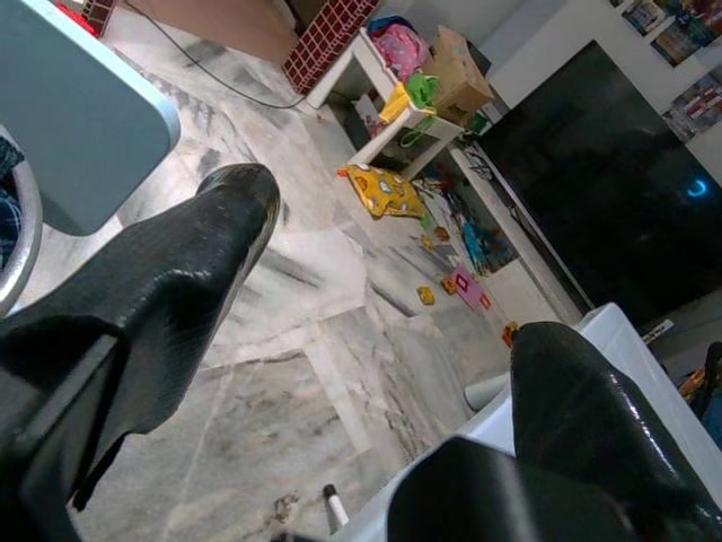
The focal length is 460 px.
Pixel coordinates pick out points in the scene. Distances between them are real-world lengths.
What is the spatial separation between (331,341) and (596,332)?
2.469ft

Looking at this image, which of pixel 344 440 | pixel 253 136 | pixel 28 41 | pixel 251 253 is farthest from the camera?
pixel 253 136

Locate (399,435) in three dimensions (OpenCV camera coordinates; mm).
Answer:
(112, 452, 1235)

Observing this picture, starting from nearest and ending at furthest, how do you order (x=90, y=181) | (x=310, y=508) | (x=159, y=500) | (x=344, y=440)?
(x=90, y=181) < (x=159, y=500) < (x=310, y=508) < (x=344, y=440)

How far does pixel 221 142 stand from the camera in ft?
4.427

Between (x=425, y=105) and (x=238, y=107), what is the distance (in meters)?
0.662

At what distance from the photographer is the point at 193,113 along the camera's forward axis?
1.330 m

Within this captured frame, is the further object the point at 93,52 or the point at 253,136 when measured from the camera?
the point at 253,136

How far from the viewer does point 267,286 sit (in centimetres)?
119.5

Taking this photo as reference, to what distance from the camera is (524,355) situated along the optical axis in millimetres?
98

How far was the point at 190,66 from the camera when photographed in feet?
4.689

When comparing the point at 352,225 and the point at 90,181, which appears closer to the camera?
the point at 90,181

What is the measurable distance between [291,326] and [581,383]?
3.711ft

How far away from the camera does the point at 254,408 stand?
39.23 inches

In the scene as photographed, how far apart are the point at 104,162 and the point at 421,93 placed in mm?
1399

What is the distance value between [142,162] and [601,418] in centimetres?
44.1

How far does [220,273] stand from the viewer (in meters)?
0.063

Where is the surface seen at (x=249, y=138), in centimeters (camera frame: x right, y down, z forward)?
(-34.7, -41.5, 145.3)

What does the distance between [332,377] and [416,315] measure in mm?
484

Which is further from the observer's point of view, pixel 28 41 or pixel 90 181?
pixel 90 181

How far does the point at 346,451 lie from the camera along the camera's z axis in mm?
1097

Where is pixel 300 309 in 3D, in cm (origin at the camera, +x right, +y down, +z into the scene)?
(-15.6, 11.2, 123.1)

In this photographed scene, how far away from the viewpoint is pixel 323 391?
114.2 centimetres
